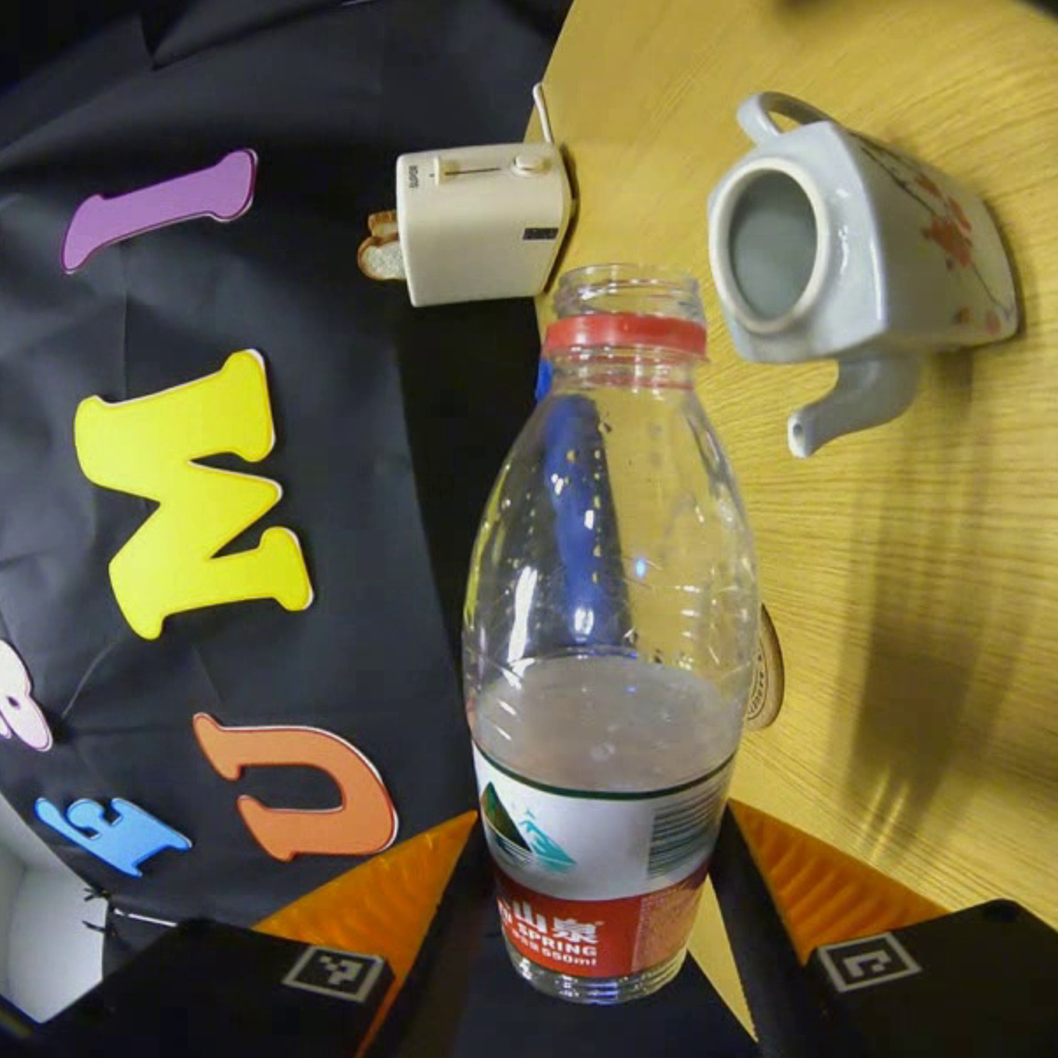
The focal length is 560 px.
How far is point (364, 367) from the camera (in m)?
0.614
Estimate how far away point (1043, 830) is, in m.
0.111
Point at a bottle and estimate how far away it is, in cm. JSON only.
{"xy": [609, 643], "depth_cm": 9.3}
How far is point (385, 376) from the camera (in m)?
0.621
